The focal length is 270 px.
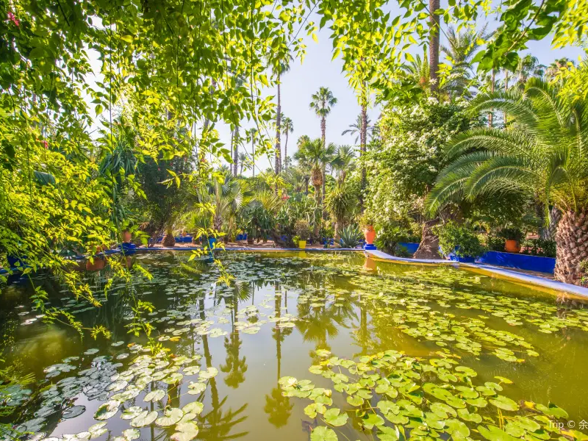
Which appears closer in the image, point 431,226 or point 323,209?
point 431,226

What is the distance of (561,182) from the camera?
5989 mm

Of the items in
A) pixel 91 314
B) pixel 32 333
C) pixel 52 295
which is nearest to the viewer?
pixel 32 333

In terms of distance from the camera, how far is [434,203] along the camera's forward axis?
28.5 feet

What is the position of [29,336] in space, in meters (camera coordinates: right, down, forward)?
(-3.54, 1.55, 3.60)

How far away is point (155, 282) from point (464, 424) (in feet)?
20.8

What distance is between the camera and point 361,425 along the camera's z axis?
203 centimetres

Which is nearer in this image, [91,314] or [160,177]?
[91,314]

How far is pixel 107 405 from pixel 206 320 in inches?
77.7

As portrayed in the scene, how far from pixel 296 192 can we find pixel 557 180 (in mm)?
28571

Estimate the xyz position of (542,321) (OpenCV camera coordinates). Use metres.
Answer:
(3.68, 1.50, 4.07)

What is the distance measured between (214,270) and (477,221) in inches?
402

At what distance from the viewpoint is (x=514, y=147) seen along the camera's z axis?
22.6ft

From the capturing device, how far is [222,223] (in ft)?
46.1

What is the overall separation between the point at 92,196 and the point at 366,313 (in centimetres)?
410

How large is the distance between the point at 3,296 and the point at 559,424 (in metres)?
8.47

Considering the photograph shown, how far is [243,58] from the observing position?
1.61 metres

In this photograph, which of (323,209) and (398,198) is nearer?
(398,198)

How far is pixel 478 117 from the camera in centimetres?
1004

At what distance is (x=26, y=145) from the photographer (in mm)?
1338

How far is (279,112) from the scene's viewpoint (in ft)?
83.9

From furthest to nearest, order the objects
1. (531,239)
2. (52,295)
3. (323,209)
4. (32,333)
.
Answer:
(323,209) → (531,239) → (52,295) → (32,333)

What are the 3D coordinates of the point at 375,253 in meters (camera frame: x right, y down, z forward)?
(3.50, 1.45, 11.79)
